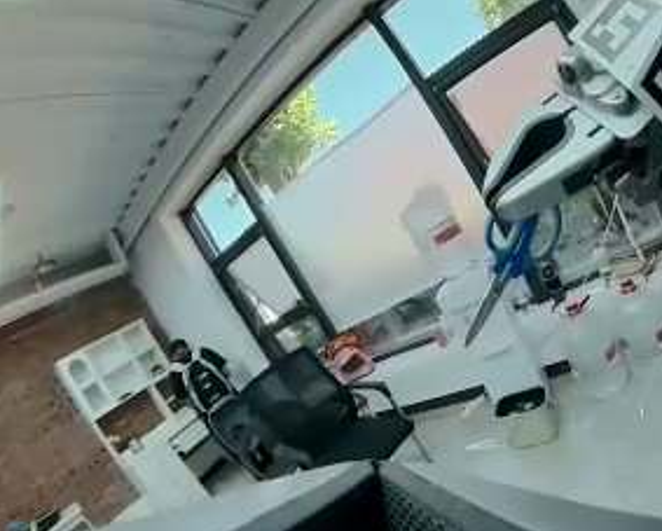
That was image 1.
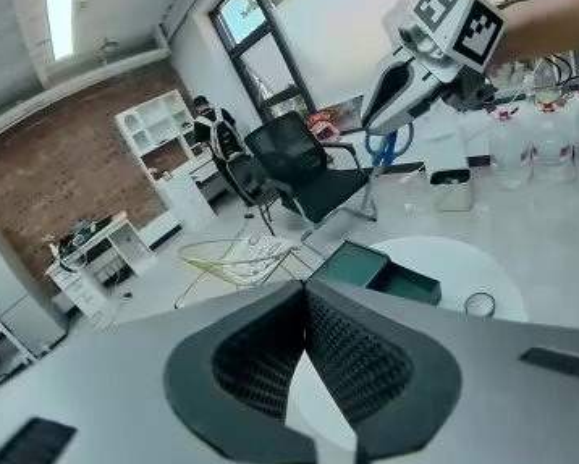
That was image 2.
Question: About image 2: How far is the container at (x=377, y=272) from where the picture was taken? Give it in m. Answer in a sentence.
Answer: The camera is separated from the container at (x=377, y=272) by 0.53m.

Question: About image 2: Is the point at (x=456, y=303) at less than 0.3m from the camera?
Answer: no

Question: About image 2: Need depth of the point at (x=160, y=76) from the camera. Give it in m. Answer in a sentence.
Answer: The point at (x=160, y=76) lies at roughly 3.05m from the camera.

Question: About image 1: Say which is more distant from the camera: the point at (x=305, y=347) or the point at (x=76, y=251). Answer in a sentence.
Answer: Comparing the point at (x=76, y=251) and the point at (x=305, y=347), the more distant object is the point at (x=76, y=251).

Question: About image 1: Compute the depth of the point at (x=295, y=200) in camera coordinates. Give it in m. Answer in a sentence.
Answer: Seen from the camera, the point at (x=295, y=200) lies at a depth of 2.90m.

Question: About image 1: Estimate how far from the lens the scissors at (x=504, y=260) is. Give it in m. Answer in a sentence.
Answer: The z-distance from the camera to the scissors at (x=504, y=260) is 0.28m.

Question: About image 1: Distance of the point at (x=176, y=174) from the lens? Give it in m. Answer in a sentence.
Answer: The point at (x=176, y=174) sits 3.06m from the camera.

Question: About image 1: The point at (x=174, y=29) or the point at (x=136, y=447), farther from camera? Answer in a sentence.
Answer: From the camera's viewpoint, the farther of the point at (x=174, y=29) and the point at (x=136, y=447) is the point at (x=136, y=447).

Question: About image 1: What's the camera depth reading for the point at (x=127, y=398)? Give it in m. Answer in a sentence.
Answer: As far as I can tell, the point at (x=127, y=398) is 3.23m from the camera.

